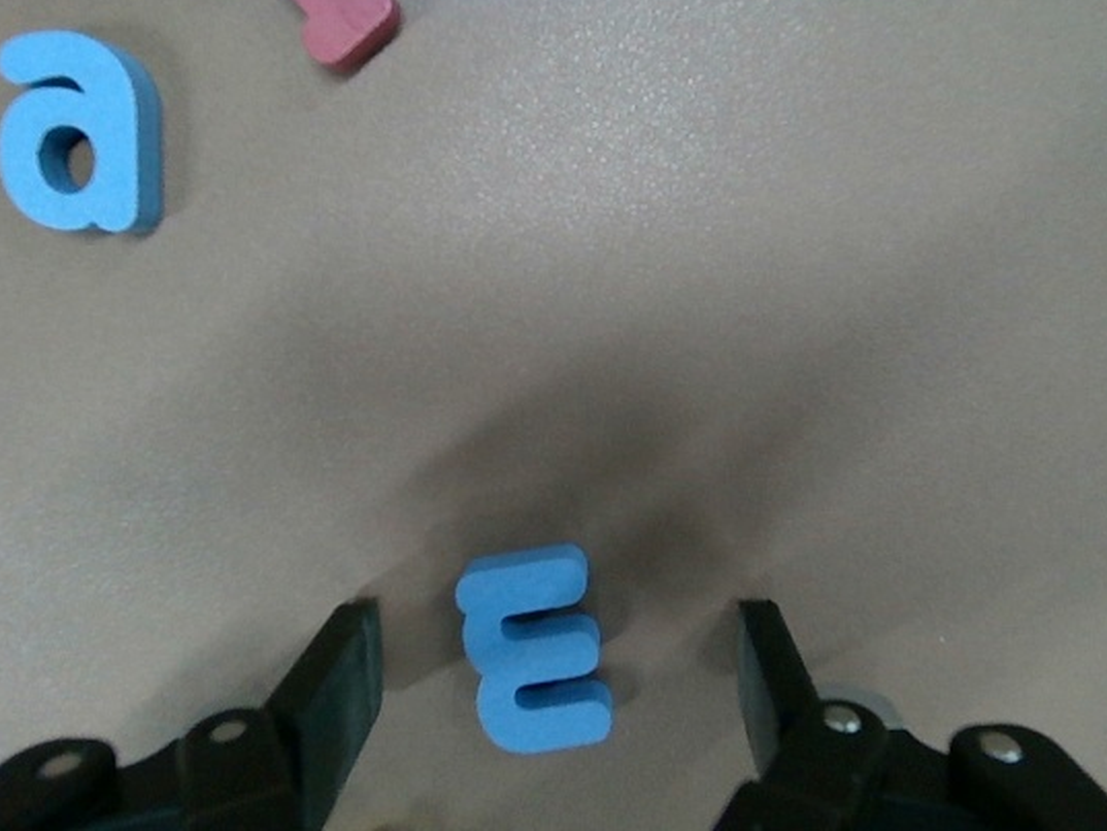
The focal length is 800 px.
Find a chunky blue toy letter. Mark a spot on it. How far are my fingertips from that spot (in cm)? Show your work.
Where the fingertips would meet: at (557, 630), depth ≈ 16.4 cm
Chunky blue toy letter: at (91, 93), depth ≈ 13.2 cm
Forward = object depth − fingertip depth = 13.2 − 16.4 = -3.2 cm
Right of the fingertips ≈ -7.6 cm
Down from the fingertips ≈ -10.1 cm
Distance = √(forward² + right² + down²) = √((-3.2)² + (-7.6)² + (-10.1)²) = 13.0 cm
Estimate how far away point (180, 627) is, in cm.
14.9
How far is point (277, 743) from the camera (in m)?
0.108
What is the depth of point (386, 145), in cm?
14.0
